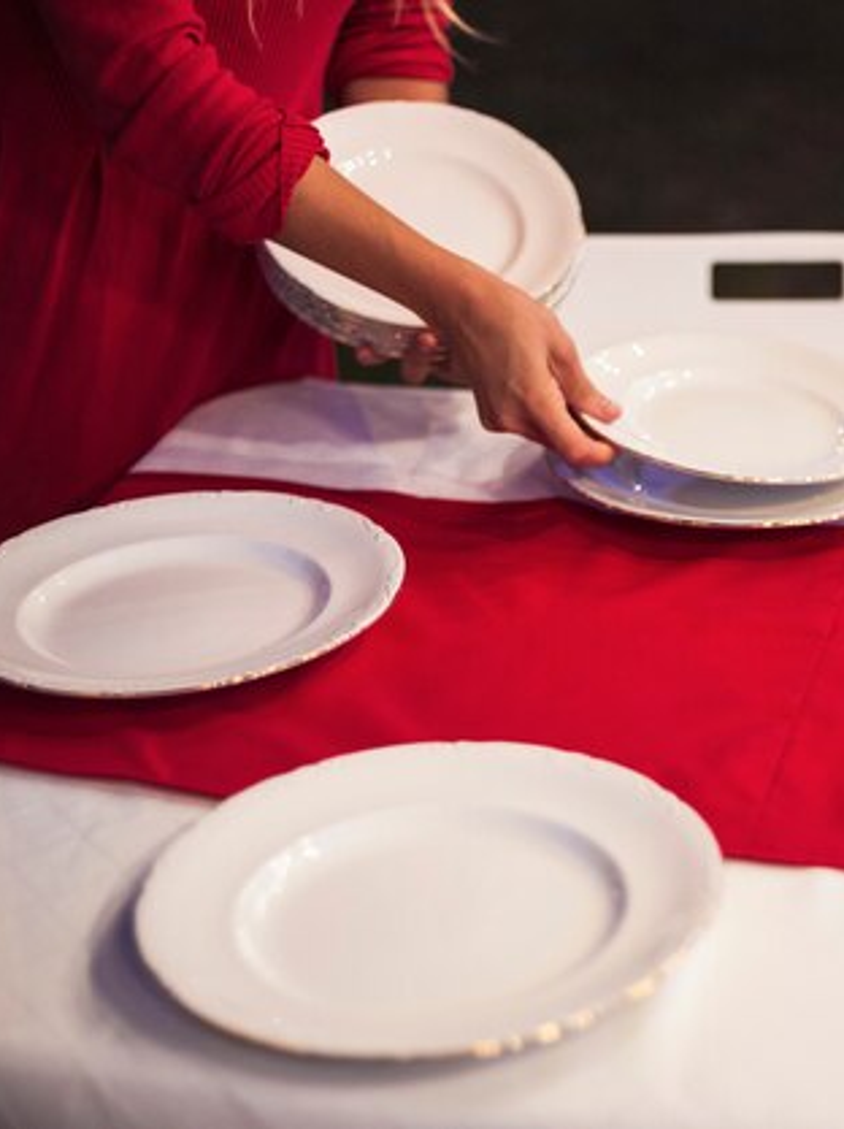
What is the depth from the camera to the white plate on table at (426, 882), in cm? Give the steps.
Edge pixels: (138, 900), (717, 900)
True size parallel to the image plane ≈ 32.0 cm
Size in the image = 717 - 138 = 579 px
Focal length ≈ 1790 px
Depth = focal length · true size / size in the image = 1790 · 32.0 / 579 = 98.9 cm
